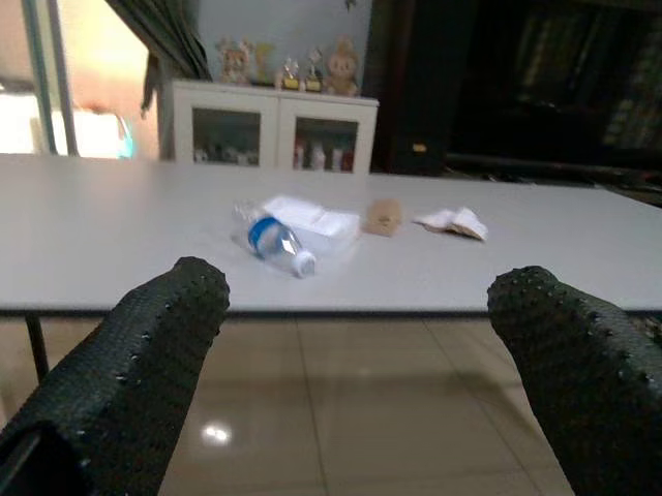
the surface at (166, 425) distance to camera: 7 cm
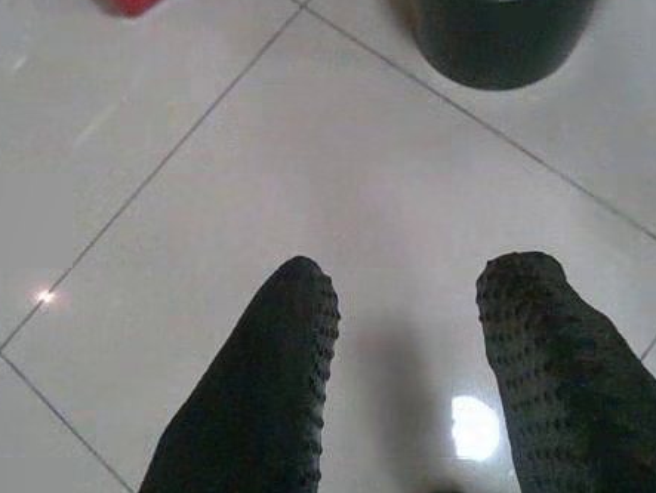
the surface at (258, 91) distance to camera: 73 cm
